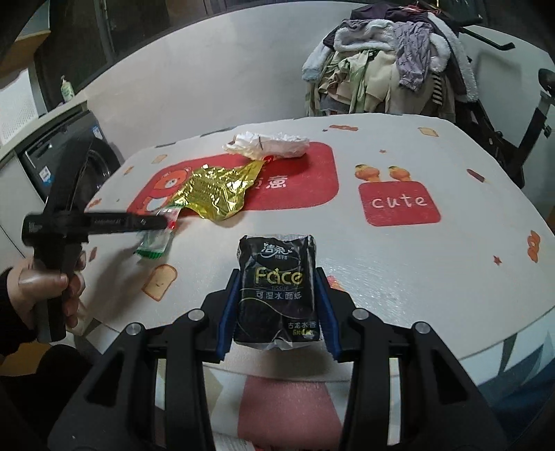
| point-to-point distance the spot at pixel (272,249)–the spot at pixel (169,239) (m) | 0.190 |
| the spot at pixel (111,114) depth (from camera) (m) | 0.876 |
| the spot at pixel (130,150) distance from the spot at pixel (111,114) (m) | 0.280 |
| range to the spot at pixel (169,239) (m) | 0.253 |
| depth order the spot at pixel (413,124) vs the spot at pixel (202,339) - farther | spot at pixel (413,124) |
